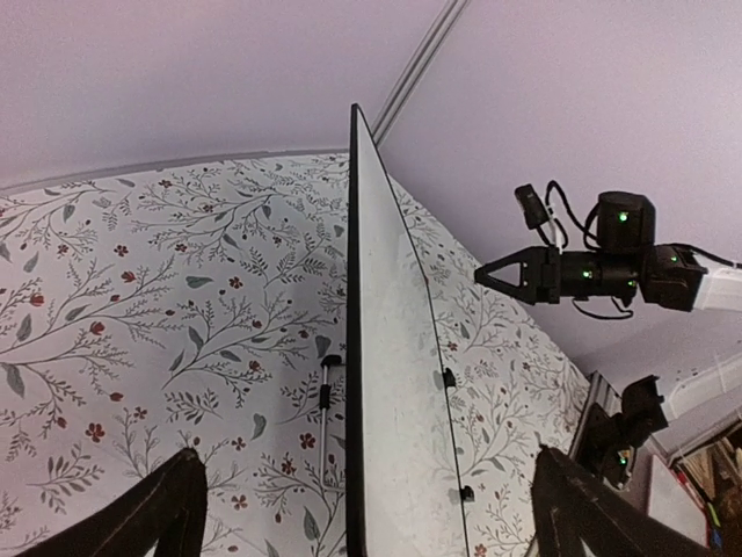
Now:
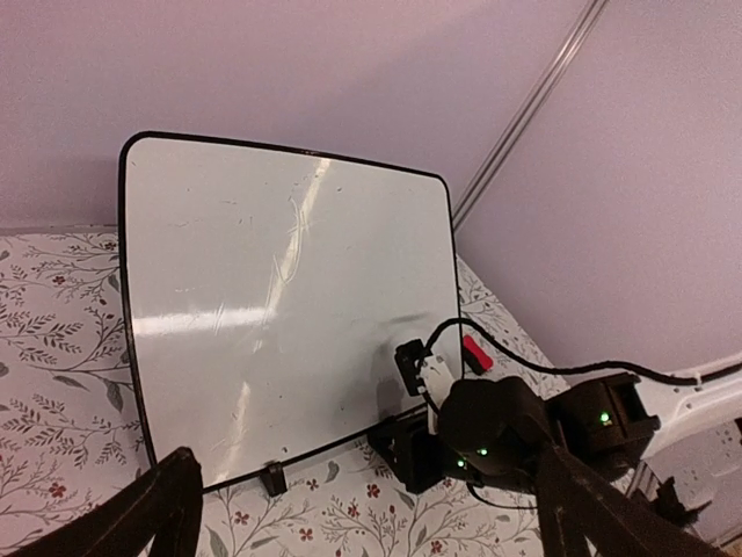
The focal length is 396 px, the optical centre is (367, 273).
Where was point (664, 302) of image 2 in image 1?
hidden
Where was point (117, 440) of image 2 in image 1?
[25, 430]
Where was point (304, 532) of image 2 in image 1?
[237, 499]
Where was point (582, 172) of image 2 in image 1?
[512, 74]
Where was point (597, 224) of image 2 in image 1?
[531, 128]
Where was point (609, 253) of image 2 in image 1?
[545, 158]
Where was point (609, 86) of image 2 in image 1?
out of view
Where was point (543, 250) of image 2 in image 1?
[474, 157]
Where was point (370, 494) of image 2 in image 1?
[305, 445]
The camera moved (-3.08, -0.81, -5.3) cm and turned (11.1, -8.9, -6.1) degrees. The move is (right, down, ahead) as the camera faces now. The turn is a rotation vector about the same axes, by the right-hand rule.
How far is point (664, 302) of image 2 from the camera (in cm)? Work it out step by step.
In image 1: hidden, so can't triangulate
Depth ~ 62.8 cm
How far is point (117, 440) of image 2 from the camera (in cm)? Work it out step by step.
In image 1: (25, 430)
Lens distortion: too large to triangulate
Depth ~ 28.8 cm
